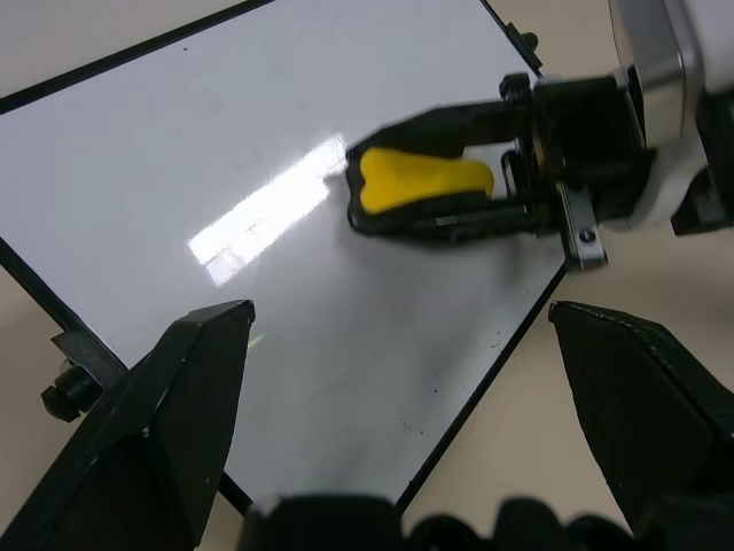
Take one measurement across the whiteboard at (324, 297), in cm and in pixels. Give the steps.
True size ≈ 20.1 cm
Opposite edges: (211, 27), (404, 488)
Apparent size = √((404 - 211)² + (488 - 27)²) = 500 px
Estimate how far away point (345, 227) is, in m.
0.19
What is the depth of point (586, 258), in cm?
16.0
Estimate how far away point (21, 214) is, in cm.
13.6
